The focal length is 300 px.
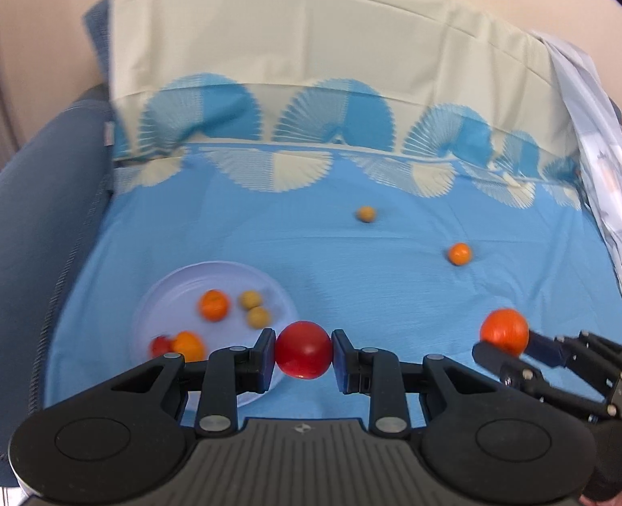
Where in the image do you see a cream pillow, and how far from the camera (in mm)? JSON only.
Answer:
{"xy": [313, 67], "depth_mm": 509}

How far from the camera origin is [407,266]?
44.2cm

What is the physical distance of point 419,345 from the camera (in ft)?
1.154

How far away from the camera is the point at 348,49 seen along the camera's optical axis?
0.498 metres

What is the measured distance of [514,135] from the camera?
0.662 m

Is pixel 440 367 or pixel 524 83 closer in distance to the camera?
pixel 440 367

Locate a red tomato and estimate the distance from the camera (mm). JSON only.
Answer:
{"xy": [302, 350], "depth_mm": 136}

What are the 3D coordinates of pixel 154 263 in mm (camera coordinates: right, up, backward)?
(-221, -14, -385)

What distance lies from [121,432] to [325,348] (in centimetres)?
10.4

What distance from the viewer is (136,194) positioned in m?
0.470

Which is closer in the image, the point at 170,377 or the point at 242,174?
the point at 170,377

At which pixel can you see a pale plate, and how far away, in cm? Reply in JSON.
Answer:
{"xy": [172, 284], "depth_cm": 35.2}

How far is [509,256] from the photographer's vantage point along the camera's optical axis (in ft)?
1.589

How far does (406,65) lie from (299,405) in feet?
2.145

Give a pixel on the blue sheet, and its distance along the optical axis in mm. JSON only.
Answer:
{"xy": [353, 276], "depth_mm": 419}

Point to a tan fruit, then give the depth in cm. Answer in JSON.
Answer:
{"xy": [366, 214], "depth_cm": 48.4}

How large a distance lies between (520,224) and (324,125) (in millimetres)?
489

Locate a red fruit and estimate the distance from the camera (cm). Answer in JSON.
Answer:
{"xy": [161, 345], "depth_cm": 28.7}

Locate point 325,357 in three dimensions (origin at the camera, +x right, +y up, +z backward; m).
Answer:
(0.007, -0.050, -0.138)

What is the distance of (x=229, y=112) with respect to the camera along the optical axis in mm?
527

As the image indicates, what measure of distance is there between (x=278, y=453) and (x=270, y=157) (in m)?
0.564

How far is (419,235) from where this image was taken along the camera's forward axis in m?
0.490

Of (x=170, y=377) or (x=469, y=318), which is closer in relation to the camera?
(x=170, y=377)
